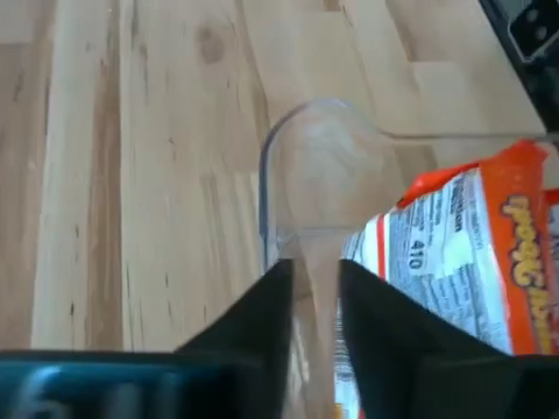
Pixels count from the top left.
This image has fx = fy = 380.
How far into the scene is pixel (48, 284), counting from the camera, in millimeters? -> 202 mm, roughly.
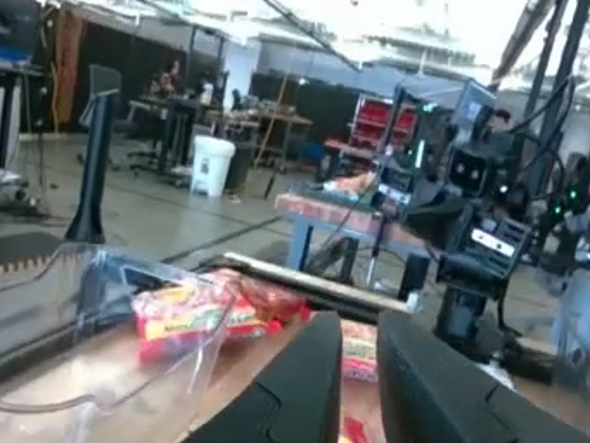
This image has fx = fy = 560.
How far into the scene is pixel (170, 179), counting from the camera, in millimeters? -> 6200 mm, roughly.
